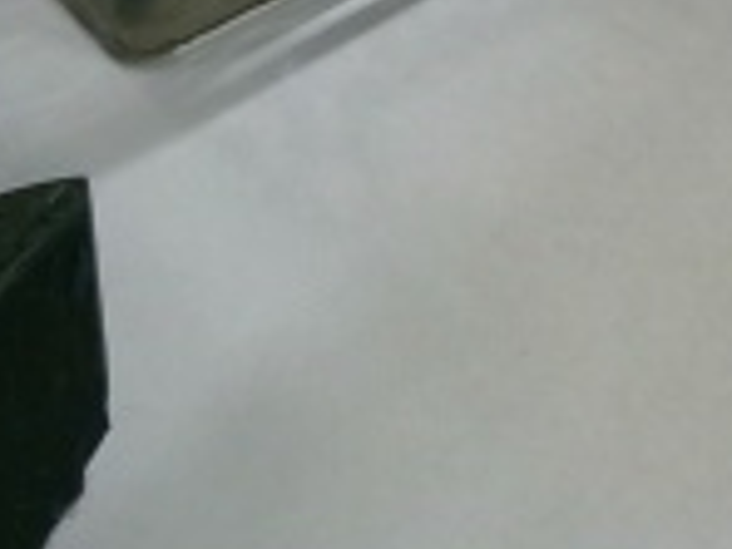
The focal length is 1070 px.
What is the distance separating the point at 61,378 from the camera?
90 mm

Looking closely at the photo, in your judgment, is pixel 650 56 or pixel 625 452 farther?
pixel 650 56

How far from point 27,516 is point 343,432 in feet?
0.465

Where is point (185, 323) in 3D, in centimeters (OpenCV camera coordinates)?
(-3.8, 1.0, 23.3)

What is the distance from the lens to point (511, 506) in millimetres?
222

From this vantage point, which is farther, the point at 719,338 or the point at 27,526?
the point at 719,338

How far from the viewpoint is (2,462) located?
0.081 metres

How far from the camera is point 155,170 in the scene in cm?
25.4

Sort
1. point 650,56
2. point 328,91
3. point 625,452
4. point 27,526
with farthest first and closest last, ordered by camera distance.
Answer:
point 650,56 > point 328,91 > point 625,452 > point 27,526

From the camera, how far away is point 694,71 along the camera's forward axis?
0.984 feet

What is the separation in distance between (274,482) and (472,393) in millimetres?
47

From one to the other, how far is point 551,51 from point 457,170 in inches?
2.15

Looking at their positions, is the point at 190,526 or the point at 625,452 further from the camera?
the point at 625,452

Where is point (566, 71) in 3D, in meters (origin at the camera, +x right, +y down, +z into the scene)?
(0.056, -0.057, 0.292)

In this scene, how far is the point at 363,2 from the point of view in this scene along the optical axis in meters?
0.294

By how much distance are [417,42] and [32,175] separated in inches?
4.24

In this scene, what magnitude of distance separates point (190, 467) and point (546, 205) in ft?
0.354

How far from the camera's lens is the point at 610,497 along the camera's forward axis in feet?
0.742

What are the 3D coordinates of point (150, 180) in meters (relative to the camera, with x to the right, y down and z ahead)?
(-0.050, -0.022, 0.252)

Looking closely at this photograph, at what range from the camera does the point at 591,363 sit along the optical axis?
24.3 cm

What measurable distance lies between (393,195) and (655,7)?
114 millimetres

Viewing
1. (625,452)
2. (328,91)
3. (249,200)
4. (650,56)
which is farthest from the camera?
(650,56)

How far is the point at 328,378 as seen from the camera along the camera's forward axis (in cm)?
23.1
